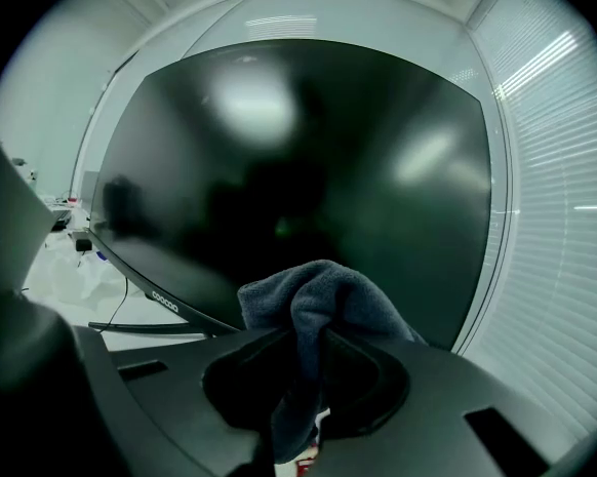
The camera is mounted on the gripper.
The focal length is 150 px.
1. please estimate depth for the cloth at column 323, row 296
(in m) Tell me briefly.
In camera coordinates, the cloth at column 323, row 296 has a depth of 0.09 meters.
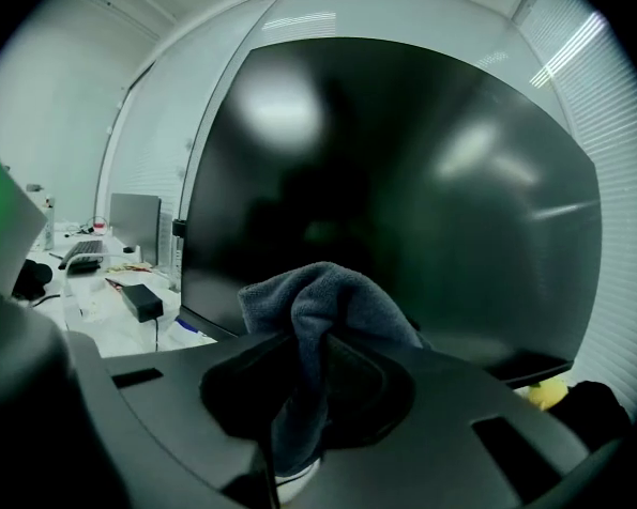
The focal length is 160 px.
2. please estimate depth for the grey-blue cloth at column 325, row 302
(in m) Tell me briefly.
In camera coordinates, the grey-blue cloth at column 325, row 302 has a depth of 0.09 meters.
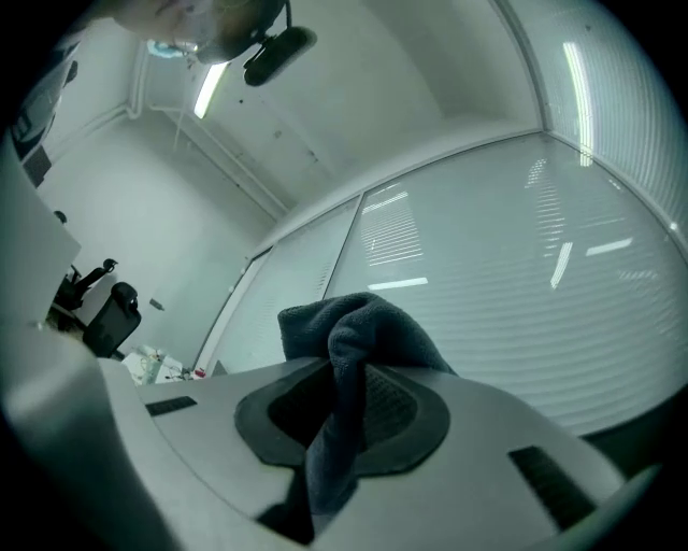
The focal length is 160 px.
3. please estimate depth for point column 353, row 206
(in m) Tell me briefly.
In camera coordinates, point column 353, row 206 has a depth of 1.12 meters.
